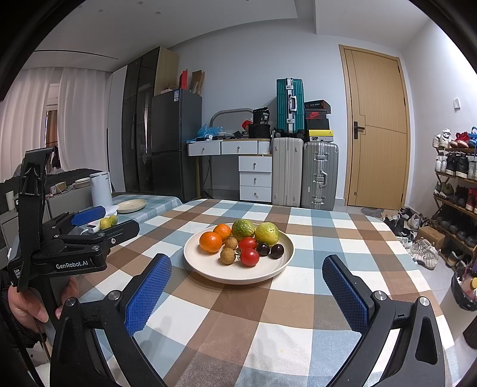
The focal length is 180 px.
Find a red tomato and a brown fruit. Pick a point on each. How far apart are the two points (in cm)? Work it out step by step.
Red tomato: at (249, 257), depth ≈ 28.2 cm
Brown fruit: at (231, 242), depth ≈ 33.0 cm
Difference across the image ≈ 3.6 cm
Depth difference = 33.0 - 28.2 = 4.8 cm
Distance = sqrt(difference across the image^2 + depth difference^2) = sqrt(3.6^2 + 4.8^2) = 6.0 cm
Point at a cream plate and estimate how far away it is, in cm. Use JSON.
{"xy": [206, 263], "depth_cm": 29.4}
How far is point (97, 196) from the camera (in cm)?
81.8
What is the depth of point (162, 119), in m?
1.872
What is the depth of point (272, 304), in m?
0.211
